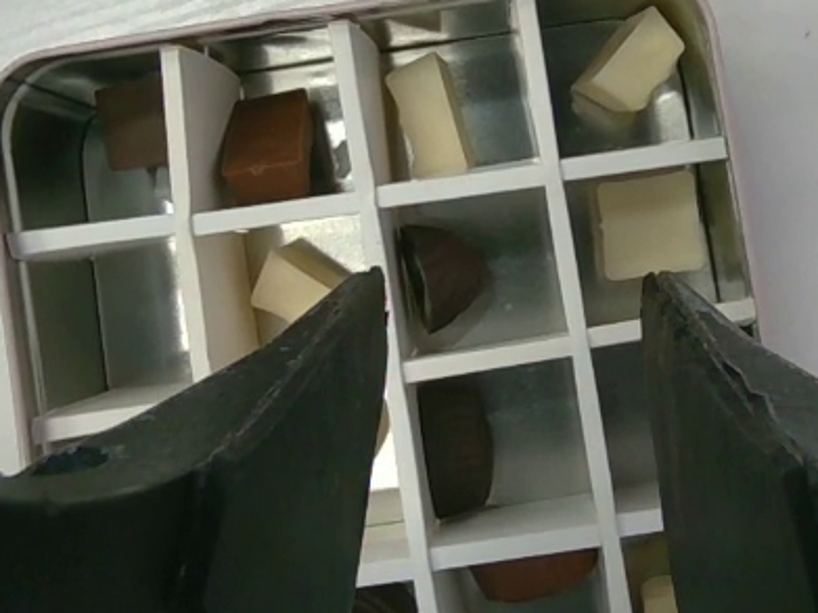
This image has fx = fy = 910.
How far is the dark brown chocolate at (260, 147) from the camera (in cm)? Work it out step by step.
True size ≈ 2.5 cm
Endpoints: (222, 147), (312, 147)
Size in pixels = 312 - 222 = 90 px
Depth = focal length * true size / size in pixels = 910 * 2.5 / 90 = 25.3 cm
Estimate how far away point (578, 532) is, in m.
0.215
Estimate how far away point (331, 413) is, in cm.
10.3
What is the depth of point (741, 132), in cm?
27.4
